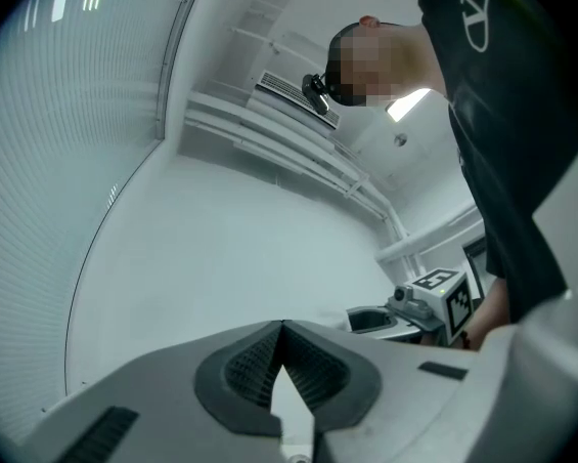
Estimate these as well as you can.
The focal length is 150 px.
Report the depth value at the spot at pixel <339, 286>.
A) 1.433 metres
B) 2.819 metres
A
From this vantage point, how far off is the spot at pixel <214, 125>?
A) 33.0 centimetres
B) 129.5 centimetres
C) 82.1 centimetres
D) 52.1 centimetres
B
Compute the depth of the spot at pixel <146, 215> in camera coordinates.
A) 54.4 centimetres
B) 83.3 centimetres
B
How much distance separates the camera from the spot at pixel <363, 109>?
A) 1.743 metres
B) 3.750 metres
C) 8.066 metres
A
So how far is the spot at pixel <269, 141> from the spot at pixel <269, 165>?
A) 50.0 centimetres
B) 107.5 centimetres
A
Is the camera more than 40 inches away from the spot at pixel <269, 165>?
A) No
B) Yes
B
